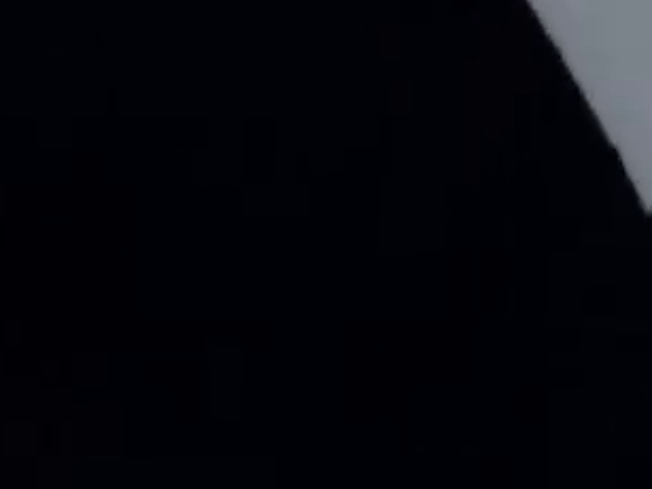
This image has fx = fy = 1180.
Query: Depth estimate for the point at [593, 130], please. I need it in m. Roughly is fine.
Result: About 0.40 m from the camera.
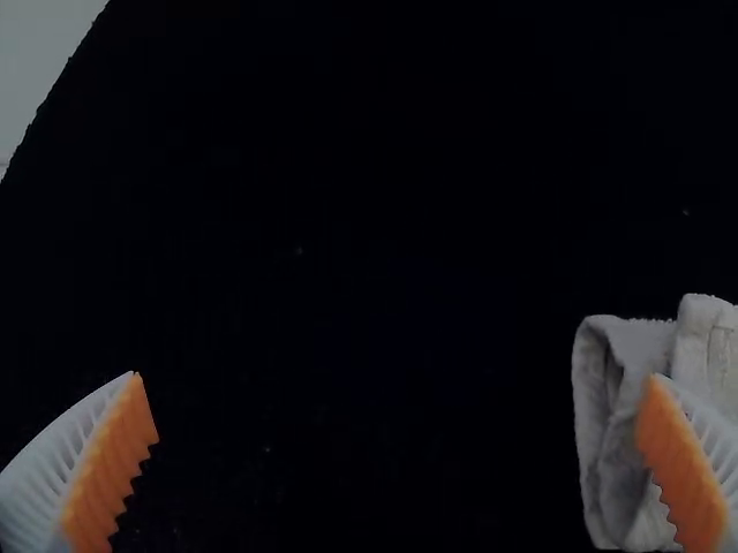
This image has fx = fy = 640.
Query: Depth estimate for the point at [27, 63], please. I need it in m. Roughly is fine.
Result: About 0.28 m from the camera.
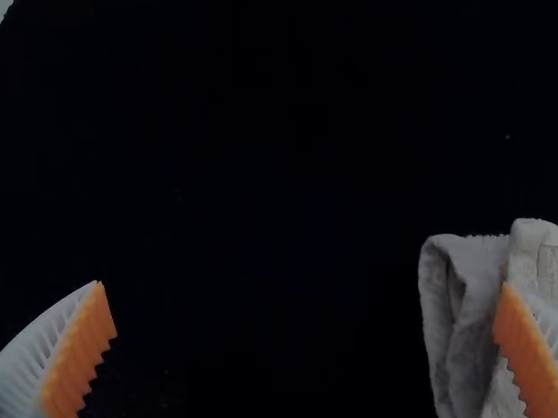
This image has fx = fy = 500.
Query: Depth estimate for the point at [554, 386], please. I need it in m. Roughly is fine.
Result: About 0.07 m from the camera.
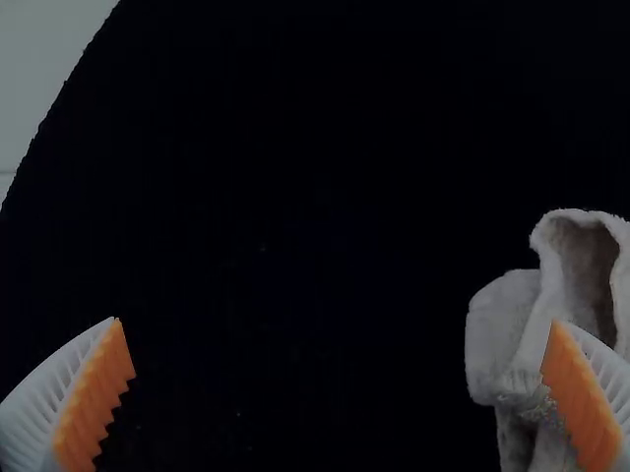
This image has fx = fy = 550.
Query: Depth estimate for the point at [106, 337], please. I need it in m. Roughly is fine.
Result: About 0.10 m from the camera.
